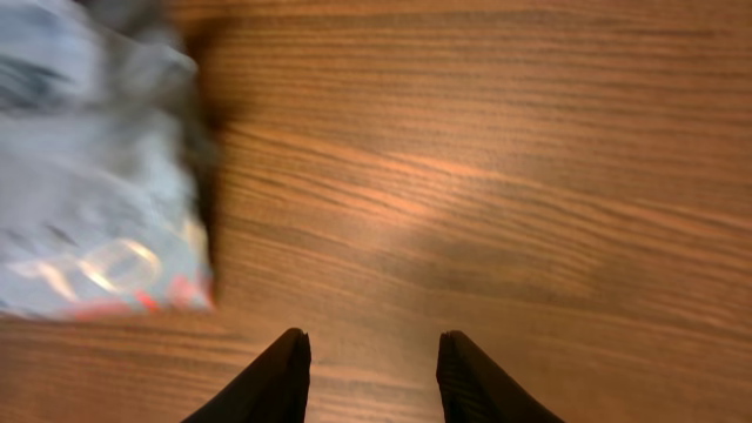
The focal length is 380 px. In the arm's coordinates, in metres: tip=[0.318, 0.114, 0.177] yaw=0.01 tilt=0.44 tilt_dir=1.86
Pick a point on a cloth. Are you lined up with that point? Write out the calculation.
Cloth: pixel (102, 236)
Spot straight below the gripper: (407, 256)
Offset right in the image ≈ -0.227 m
Offset up in the image ≈ 0.013 m
Image right, in the arm's axes = (cos(yaw), sin(yaw)) = (cos(0.01), sin(0.01)) = (1.000, 0.010)
Image up, in the arm's axes = (-sin(yaw), cos(yaw)) = (-0.010, 1.000)
Move = offset right × image right + offset up × image up = -0.227 × (1.000, 0.010) + 0.013 × (-0.010, 1.000) = (-0.227, 0.011) m
Target = tip + move = (0.318, 0.114) + (-0.227, 0.011) = (0.091, 0.125) m
Length of the move = √((-0.227)² + 0.011²) = 0.227 m
Lined up (within 0.02 m)? 0.227 ≥ 0.02, so no
